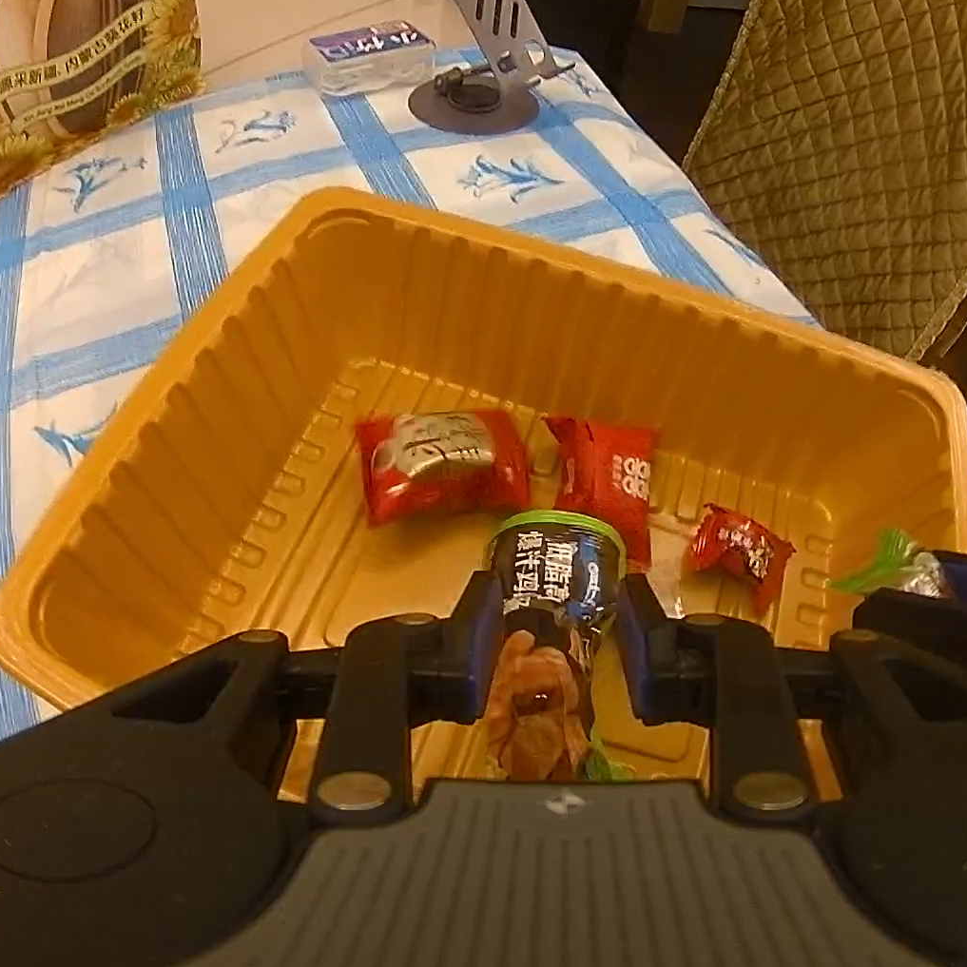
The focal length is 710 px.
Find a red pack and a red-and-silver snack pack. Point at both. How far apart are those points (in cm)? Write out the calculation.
Red pack: at (611, 474), depth: about 24.6 cm
Red-and-silver snack pack: at (440, 465), depth: about 23.4 cm
Gap across the image: about 5.8 cm
Depth gap = 24.6 - 23.4 = 1.2 cm
Straight-line distance = sqrt(gap across the image^2 + depth gap^2) = sqrt(5.8^2 + 1.2^2) = 5.9 cm
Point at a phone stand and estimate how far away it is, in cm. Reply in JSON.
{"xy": [495, 66], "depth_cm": 38.4}
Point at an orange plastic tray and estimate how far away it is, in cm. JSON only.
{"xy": [136, 498], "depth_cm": 18.4}
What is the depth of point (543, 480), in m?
0.270
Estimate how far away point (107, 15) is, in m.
0.319
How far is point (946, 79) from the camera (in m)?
0.568
